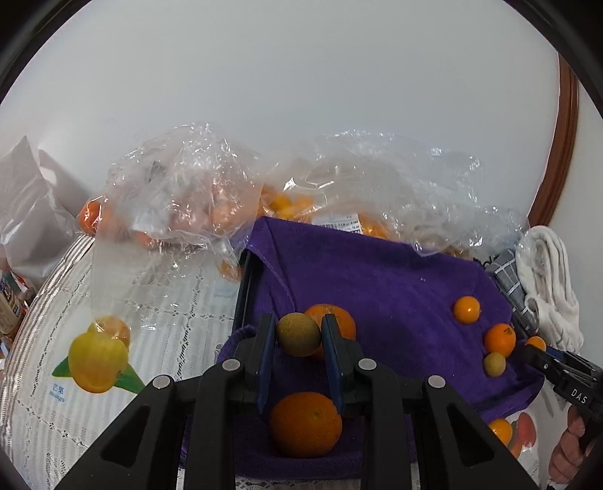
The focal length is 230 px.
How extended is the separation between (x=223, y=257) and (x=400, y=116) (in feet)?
1.004

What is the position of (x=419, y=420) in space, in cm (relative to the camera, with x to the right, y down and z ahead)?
(4.2, 5.5, 5.8)

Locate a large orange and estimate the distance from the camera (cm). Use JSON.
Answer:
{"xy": [305, 424], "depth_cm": 9.1}

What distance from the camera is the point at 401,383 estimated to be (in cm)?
6.8

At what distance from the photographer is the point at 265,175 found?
10.89 inches

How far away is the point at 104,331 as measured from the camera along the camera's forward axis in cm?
12.3

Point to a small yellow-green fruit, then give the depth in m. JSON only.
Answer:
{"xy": [299, 334], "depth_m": 0.111}

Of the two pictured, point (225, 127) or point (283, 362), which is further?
point (225, 127)

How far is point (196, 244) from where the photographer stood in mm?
191

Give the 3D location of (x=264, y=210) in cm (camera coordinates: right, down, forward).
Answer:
(-3.5, -5.4, 24.1)

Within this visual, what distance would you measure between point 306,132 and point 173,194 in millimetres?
187

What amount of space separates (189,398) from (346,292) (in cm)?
17.4

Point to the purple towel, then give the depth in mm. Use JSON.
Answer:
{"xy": [377, 279], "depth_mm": 241}

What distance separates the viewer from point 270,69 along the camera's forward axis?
0.216m

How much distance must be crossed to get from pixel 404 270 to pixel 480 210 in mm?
174

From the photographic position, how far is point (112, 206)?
173mm

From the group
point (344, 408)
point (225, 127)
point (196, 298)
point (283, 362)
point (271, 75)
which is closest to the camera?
point (344, 408)

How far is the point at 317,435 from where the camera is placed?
87 millimetres

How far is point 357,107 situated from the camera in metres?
0.256

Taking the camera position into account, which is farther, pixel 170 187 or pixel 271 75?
pixel 271 75
